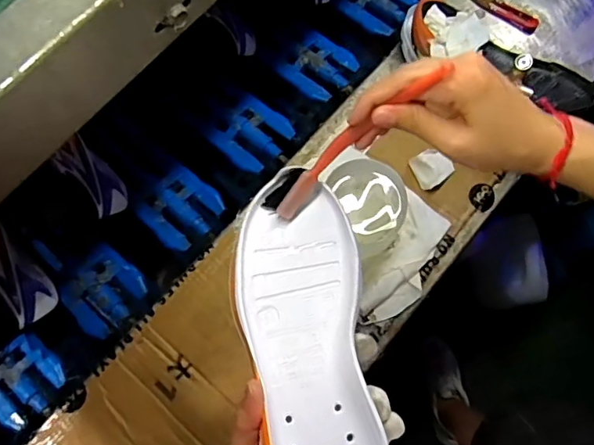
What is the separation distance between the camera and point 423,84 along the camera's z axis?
12.36 inches

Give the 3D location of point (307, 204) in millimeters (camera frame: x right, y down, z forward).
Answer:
(9, -14, 406)

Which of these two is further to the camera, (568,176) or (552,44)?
(552,44)

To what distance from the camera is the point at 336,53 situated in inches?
29.02

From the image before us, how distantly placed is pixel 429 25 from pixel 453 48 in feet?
0.16

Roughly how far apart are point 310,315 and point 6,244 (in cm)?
45.7

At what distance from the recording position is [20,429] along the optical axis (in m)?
0.65

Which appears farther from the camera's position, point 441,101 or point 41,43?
point 441,101

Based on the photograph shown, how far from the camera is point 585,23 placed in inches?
27.67

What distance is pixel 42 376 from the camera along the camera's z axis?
25.85 inches

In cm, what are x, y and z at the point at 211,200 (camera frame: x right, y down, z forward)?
(-11.3, -3.0, 69.6)

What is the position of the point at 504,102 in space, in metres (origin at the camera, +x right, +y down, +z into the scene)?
(0.126, -0.073, 0.310)

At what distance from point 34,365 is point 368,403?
0.49 meters

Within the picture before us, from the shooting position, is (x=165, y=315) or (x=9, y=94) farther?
(x=165, y=315)

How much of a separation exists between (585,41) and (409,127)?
0.52 metres

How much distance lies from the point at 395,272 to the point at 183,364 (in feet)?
0.86

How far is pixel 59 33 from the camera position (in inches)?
11.44

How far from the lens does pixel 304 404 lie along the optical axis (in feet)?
1.18

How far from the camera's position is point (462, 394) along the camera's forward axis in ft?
3.95

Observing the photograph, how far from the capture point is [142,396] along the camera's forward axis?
59.9 centimetres

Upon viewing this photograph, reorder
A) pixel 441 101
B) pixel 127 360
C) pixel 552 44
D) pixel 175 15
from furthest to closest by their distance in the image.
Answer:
1. pixel 552 44
2. pixel 127 360
3. pixel 175 15
4. pixel 441 101

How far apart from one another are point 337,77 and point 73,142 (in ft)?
1.20

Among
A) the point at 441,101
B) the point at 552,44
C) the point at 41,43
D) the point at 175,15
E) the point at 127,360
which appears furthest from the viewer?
the point at 552,44
